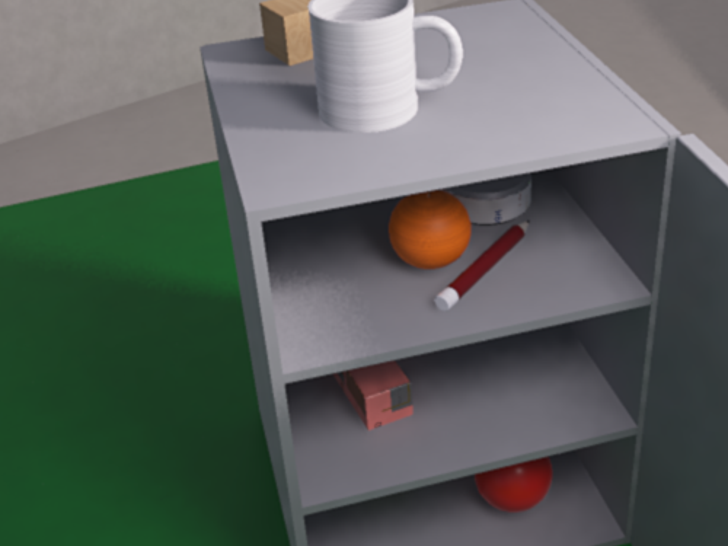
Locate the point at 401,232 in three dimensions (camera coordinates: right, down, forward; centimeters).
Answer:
(3.1, -3.4, 84.8)

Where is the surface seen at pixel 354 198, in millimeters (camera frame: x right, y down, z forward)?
(-7, -52, 708)

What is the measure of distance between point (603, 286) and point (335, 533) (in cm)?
38.7

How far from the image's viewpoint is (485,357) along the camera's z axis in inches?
39.65

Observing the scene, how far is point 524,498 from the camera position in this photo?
3.278ft

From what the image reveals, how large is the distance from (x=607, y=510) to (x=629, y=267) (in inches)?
11.73

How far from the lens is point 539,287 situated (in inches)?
33.40

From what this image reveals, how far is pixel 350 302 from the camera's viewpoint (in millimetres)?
850

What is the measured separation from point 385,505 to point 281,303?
1.010 feet

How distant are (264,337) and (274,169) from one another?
126 mm

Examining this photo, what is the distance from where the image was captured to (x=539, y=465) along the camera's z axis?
1.003 m

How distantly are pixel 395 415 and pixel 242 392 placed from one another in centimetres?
33.8

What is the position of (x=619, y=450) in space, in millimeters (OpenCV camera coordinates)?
(244, 169, 971)

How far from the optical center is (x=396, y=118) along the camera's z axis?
77.8cm

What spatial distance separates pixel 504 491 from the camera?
3.274ft

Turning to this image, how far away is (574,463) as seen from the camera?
1.084m

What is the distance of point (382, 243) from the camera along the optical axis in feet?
3.008
